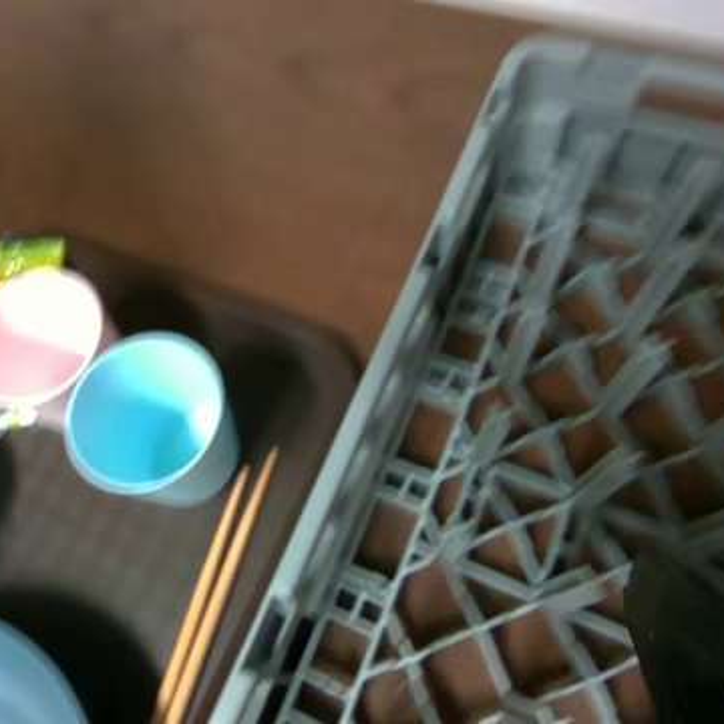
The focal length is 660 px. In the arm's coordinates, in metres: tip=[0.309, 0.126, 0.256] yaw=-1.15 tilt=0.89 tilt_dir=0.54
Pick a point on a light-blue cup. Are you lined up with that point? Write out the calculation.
Light-blue cup: at (151, 441)
Going straight down, the gripper lands at: (374, 652)
Error right in the picture ≈ -0.118 m
Error up in the picture ≈ 0.108 m
Picture right, in the arm's axes = (cos(yaw), sin(yaw)) = (cos(-1.15), sin(-1.15)) = (0.408, -0.913)
Picture up, in the arm's axes = (-sin(yaw), cos(yaw)) = (0.913, 0.408)
Move = error right × picture right + error up × picture up = -0.118 × (0.408, -0.913) + 0.108 × (0.913, 0.408) = (0.050, 0.152) m
Target = tip + move = (0.309, 0.126) + (0.050, 0.152) = (0.359, 0.278) m
Distance to move = √(0.050² + 0.152²) = 0.160 m
Lined up (within 0.02 m)? 0.160 ≥ 0.02, so no
